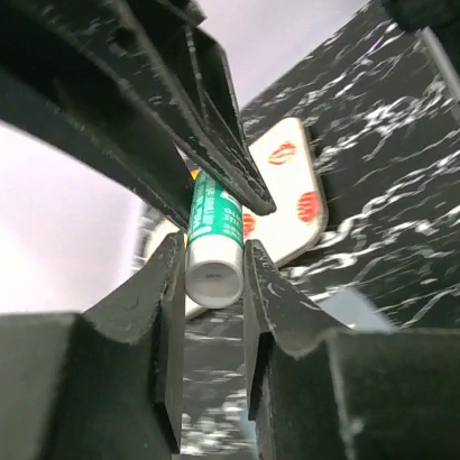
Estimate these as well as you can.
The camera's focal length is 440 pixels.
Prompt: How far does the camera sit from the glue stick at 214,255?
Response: The depth is 12.9 cm.

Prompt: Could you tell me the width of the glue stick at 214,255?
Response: Around 1.7 cm across.

